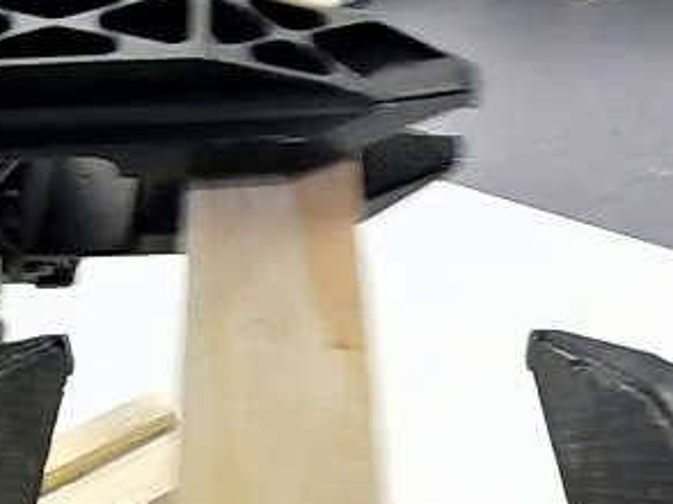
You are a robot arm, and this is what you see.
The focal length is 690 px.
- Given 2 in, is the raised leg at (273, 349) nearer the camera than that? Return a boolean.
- false
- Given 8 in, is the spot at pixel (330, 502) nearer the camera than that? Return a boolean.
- true
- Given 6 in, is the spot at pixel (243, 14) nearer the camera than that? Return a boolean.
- true
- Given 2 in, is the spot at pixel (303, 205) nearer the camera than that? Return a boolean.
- false
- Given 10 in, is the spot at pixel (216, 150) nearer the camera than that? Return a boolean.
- true
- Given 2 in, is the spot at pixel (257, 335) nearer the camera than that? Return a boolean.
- false
